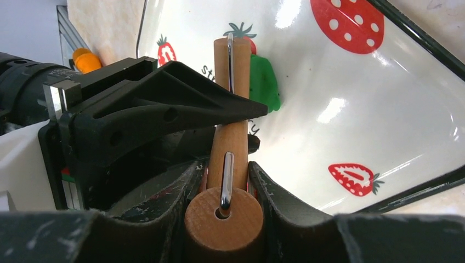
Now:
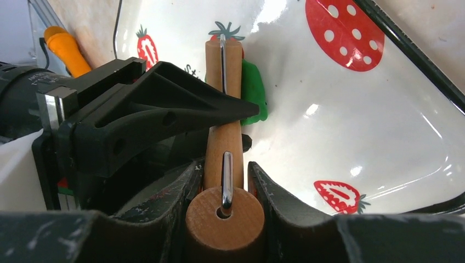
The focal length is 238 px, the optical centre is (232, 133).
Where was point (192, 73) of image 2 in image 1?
[209, 73]
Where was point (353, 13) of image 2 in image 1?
[354, 0]
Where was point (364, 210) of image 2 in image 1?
[378, 189]
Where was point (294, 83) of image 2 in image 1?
[304, 72]
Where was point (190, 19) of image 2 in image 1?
[207, 25]
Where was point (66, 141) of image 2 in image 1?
moved
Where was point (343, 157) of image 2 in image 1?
[355, 138]
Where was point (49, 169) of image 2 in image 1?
moved
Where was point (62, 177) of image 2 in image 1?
moved
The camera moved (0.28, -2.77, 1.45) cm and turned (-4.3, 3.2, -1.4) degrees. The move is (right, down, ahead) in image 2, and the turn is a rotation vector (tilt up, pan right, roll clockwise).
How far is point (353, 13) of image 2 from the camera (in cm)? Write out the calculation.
In image 1: (354, 0)
Lens distortion: small
Corrected for the turn = (354, 0) rotated by (4.3, -3.2, 1.4) degrees = (346, -17)
Parallax in y = -17 - 13 = -30 px
Pixels from centre = -17 - 133 = -150 px
Depth = (focal length · move down - pixels from centre · move ahead) / parallax = (238 · (-2.77) - (-150) · 1.45) / (-30) = (-659.26 - (-217.5)) / (-30) = -441.76 / (-30) = 14.7 cm
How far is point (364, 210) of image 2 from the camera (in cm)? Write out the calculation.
In image 1: (378, 189)
Lens distortion: small
Corrected for the turn = (378, 189) rotated by (4.3, -3.2, 1.4) degrees = (357, 172)
Parallax in y = 172 - 210 = -38 px
Pixels from centre = 172 - 133 = 39 px
Depth = (focal length · move down - pixels from centre · move ahead) / parallax = (238 · (-2.77) - 39 · 1.45) / (-38) = (-659.26 - 56.55) / (-38) = -715.81 / (-38) = 18.8 cm
